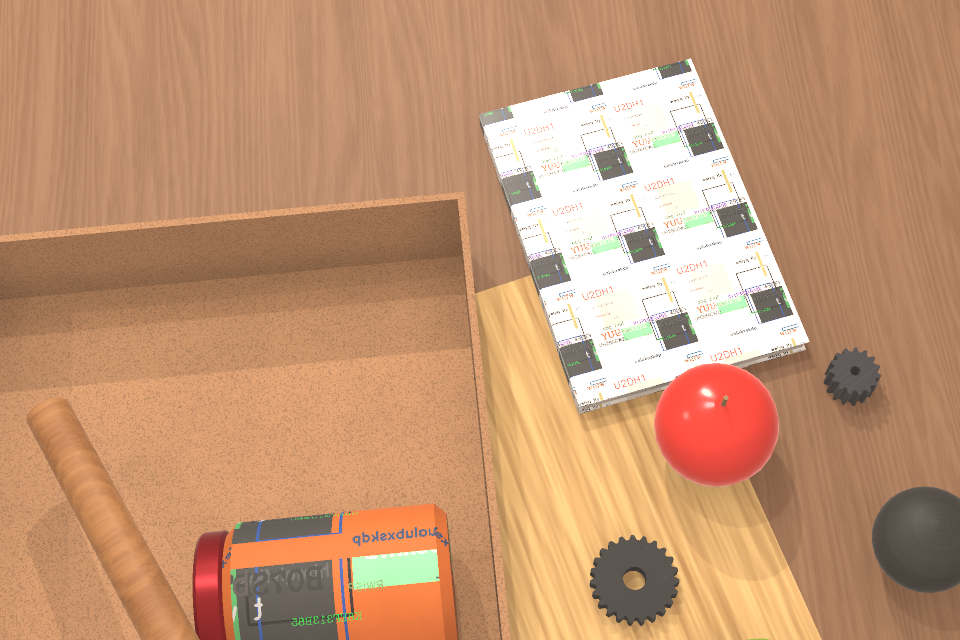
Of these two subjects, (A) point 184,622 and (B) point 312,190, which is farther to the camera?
(B) point 312,190

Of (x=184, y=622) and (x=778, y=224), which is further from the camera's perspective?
(x=778, y=224)

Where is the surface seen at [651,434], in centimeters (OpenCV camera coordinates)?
(9.9, 6.6, 85.6)

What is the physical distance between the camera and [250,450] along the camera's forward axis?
2.804 feet

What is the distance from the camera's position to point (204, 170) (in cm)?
93.5

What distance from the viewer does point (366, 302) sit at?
2.924 feet

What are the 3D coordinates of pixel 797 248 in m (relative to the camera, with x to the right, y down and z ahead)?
(0.193, -0.044, 0.904)

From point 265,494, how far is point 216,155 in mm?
229

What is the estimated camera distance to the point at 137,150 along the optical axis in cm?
94.2

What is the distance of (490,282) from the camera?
899mm

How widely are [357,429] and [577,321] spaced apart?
0.470 feet

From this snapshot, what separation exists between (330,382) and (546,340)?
13.0 centimetres

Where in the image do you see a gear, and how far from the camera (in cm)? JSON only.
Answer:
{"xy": [852, 376], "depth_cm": 85.0}

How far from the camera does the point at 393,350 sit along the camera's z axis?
2.881ft

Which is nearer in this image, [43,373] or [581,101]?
[43,373]

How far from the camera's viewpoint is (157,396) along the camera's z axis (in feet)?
2.85

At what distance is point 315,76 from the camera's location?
3.156 feet

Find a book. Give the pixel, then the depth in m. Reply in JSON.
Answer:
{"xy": [639, 234], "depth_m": 0.895}

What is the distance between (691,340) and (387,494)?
198 mm
